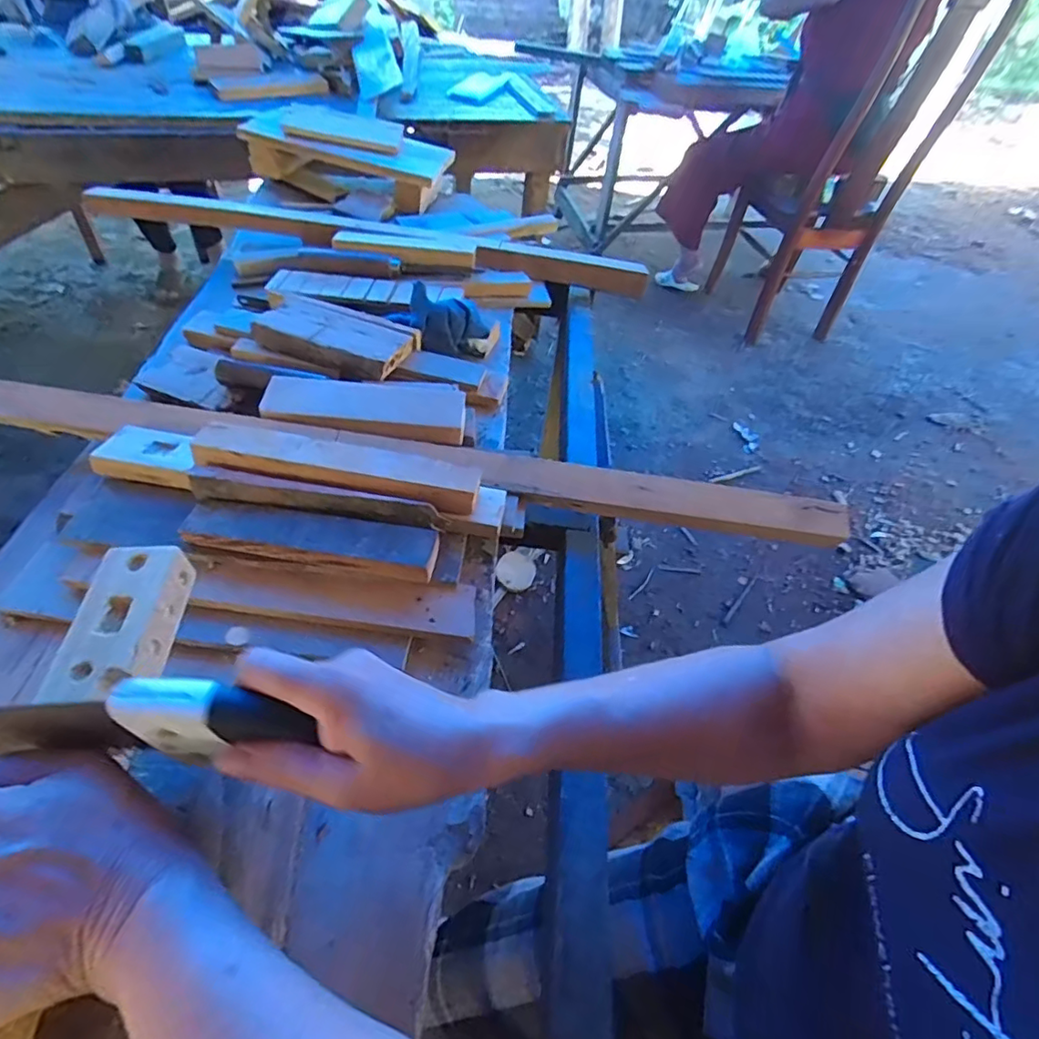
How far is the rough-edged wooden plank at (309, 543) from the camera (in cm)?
46.2
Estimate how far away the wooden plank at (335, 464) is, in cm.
48.7
